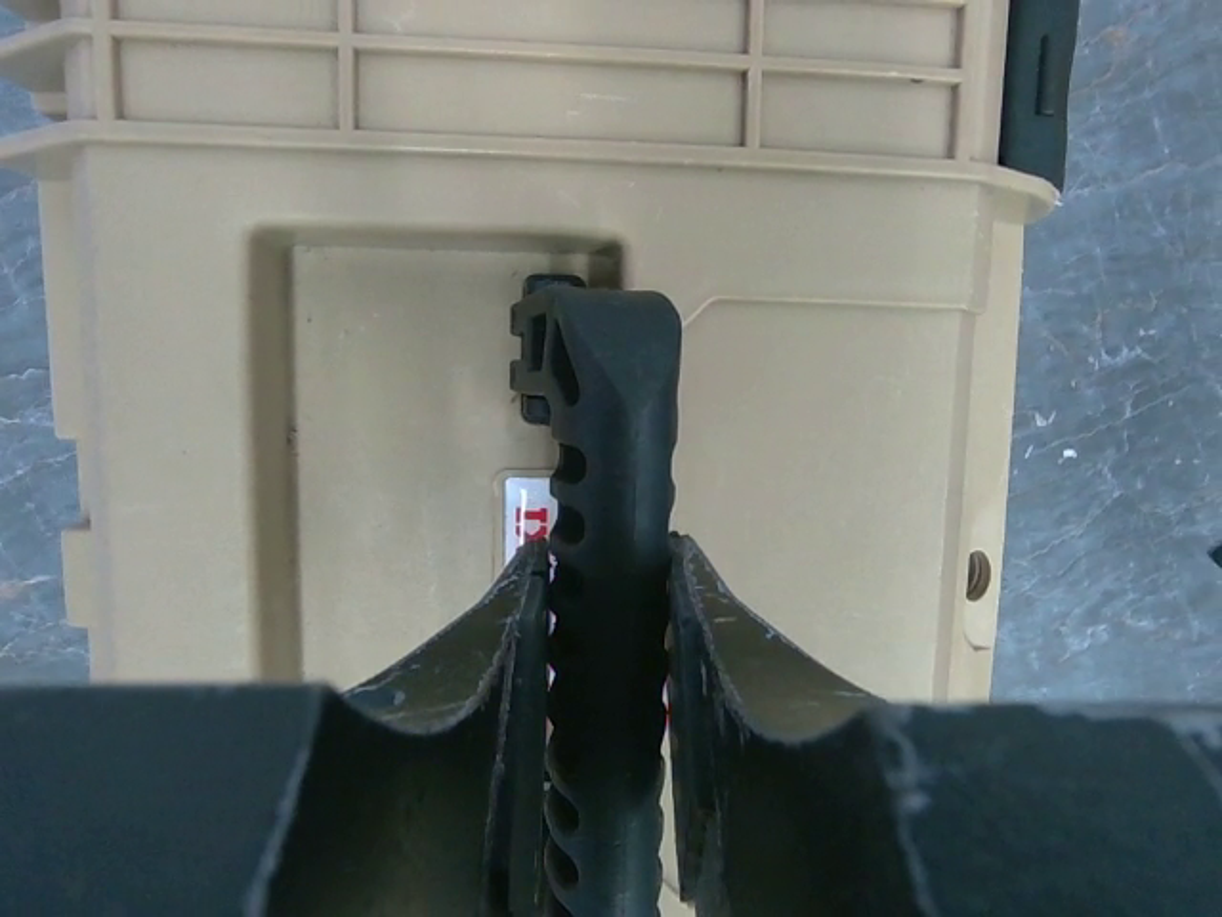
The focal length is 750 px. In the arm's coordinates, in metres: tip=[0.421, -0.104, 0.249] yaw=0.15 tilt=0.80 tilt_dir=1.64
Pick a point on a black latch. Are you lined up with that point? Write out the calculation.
Black latch: pixel (1041, 39)
Where the gripper would land if lowered straight down: (612, 559)
Offset right in the image ≈ 0.108 m
Offset up in the image ≈ 0.119 m
Image right, in the arm's axes = (cos(yaw), sin(yaw)) = (cos(0.15), sin(0.15)) = (0.989, 0.149)
Image up, in the arm's axes = (-sin(yaw), cos(yaw)) = (-0.149, 0.989)
Move = offset right × image right + offset up × image up = 0.108 × (0.989, 0.149) + 0.119 × (-0.149, 0.989) = (0.089, 0.134) m
New position = tip + move = (0.421, -0.104) + (0.089, 0.134) = (0.510, 0.030) m
Distance to move = √(0.089² + 0.134²) = 0.161 m
Lined up (within 0.02 m)? 0.161 ≥ 0.02, so no
